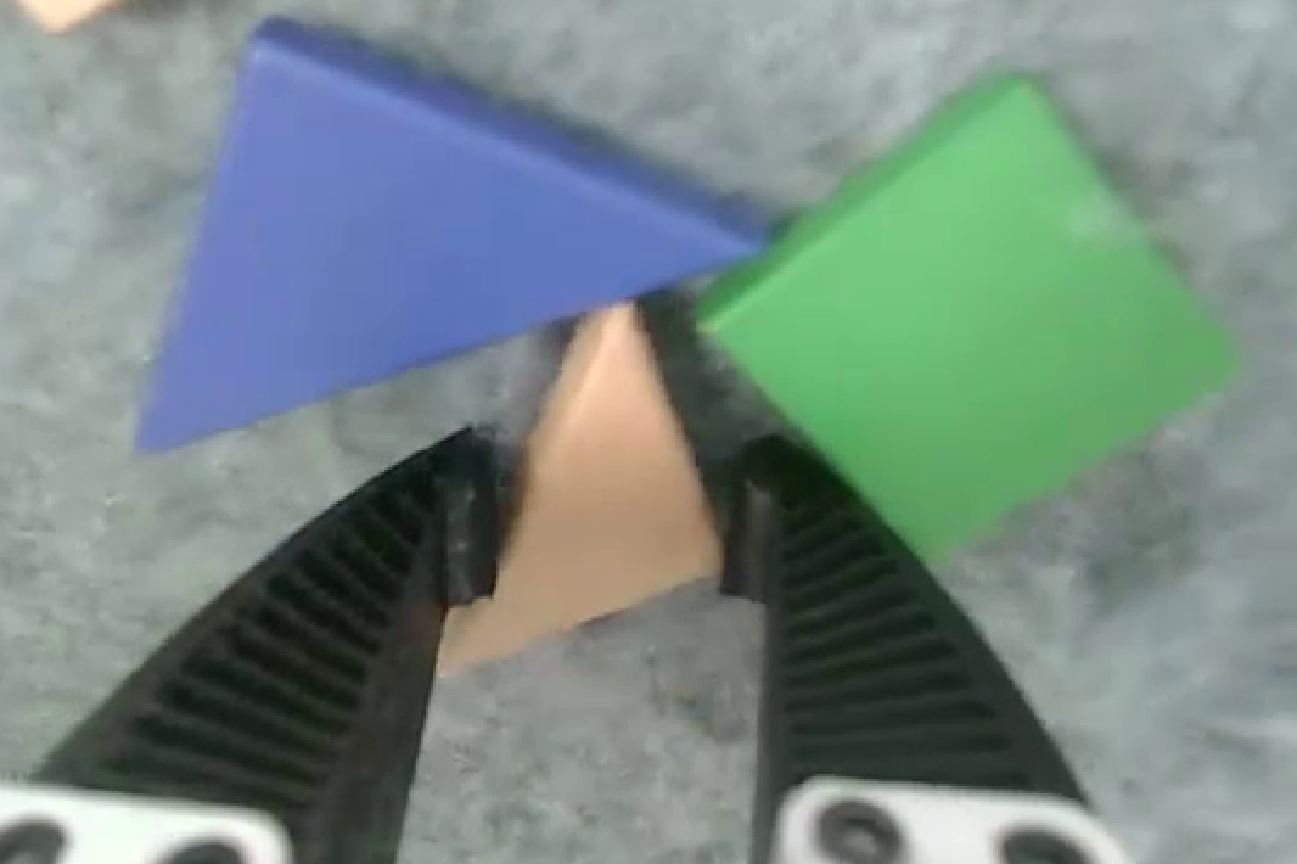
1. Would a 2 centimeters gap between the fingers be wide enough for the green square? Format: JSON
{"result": false}
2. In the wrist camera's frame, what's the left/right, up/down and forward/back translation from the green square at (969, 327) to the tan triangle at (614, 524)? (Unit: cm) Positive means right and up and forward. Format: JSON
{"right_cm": -3.4, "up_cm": -2.3, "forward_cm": 1.5}
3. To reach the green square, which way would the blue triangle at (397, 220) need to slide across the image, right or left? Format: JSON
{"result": "right"}
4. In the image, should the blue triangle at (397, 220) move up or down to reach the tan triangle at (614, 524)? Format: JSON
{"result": "down"}
